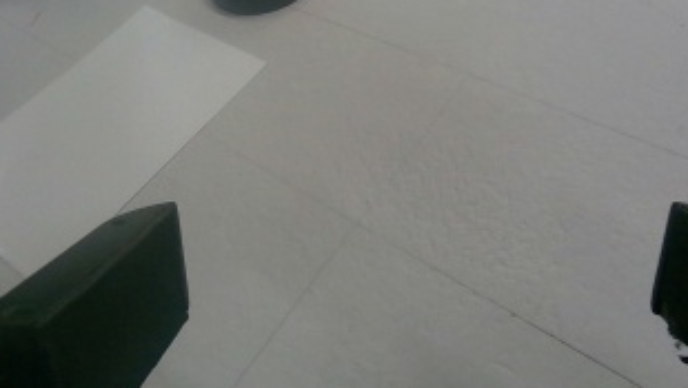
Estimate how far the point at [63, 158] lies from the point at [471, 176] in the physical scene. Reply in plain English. A string stretched from the point at [471, 176] to the point at [63, 158] would measure 19.8 cm.
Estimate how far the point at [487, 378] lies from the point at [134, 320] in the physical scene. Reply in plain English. A string stretched from the point at [134, 320] to the point at [487, 378] would measure 12.0 cm.
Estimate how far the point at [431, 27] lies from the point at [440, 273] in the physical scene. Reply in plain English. A string stretched from the point at [440, 273] to the point at [431, 27] would measure 13.3 cm.
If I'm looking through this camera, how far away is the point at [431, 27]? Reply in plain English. The z-distance from the camera to the point at [431, 27] is 24.5 cm.
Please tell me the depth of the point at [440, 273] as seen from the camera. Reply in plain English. Along the camera's viewing axis, the point at [440, 273] is 17.9 cm out.
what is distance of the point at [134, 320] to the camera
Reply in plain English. The distance between the lens and the point at [134, 320] is 7.9 cm.
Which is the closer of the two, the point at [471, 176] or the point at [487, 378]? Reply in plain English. Looking at the point at [471, 176] and the point at [487, 378], the camera sits closer to the point at [487, 378].
